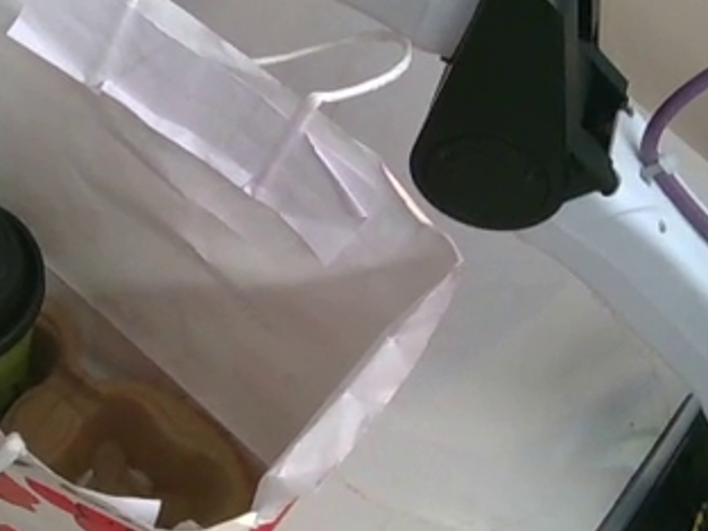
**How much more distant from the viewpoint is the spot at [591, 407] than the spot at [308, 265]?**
Roughly 26.9 cm.

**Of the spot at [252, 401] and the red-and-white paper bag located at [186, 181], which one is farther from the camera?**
The spot at [252, 401].

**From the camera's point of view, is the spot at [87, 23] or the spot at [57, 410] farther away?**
The spot at [57, 410].

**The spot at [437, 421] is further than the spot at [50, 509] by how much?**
Roughly 28.2 cm.

